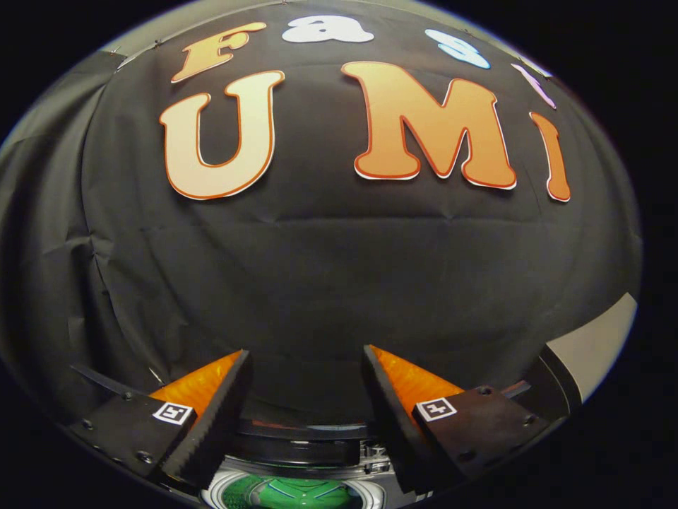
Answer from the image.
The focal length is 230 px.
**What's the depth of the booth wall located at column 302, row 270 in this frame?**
17.3 in

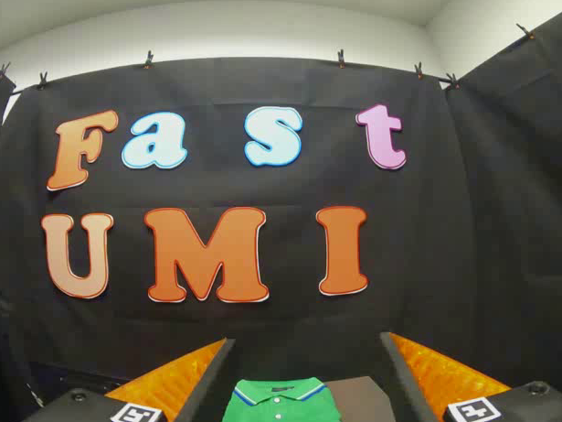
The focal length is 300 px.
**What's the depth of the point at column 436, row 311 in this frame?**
34.0 in

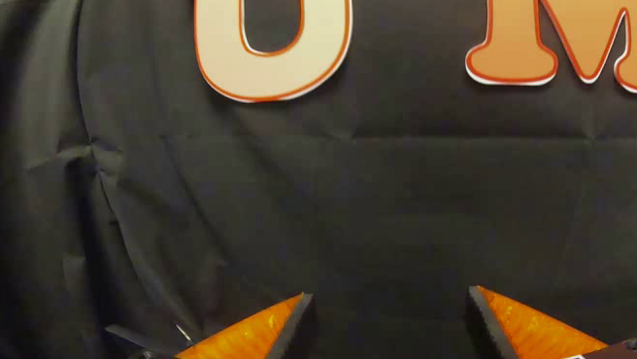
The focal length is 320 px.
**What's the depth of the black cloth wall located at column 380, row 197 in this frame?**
17.2 in

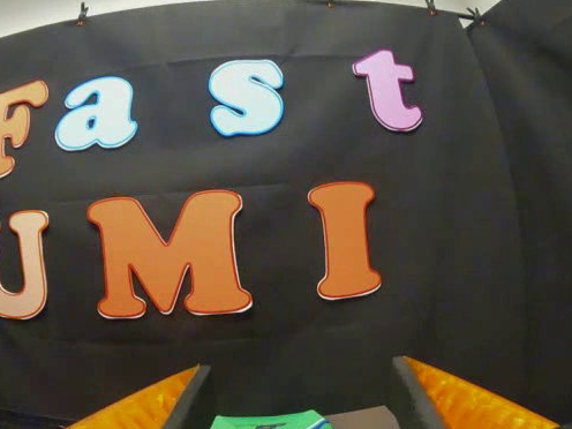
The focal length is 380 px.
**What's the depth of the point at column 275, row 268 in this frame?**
32.8 in

